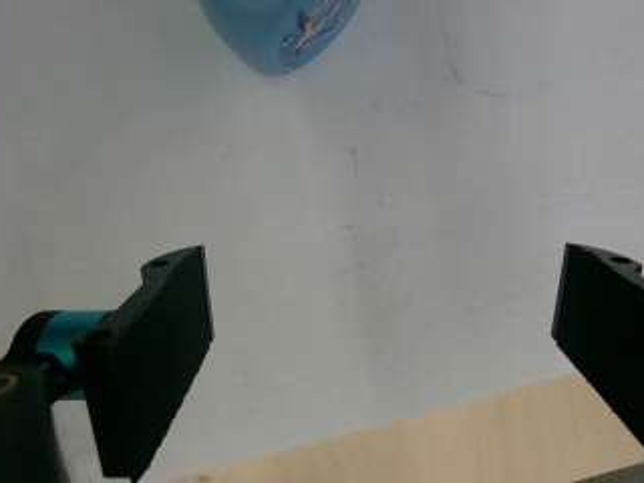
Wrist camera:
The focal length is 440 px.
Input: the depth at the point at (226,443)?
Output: 29.7 centimetres, roughly.
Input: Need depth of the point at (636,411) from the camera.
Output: That's 7.6 centimetres.
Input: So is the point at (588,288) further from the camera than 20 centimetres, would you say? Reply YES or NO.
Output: NO
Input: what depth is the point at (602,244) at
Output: About 26.9 centimetres.
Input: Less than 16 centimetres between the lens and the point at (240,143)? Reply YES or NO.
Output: NO
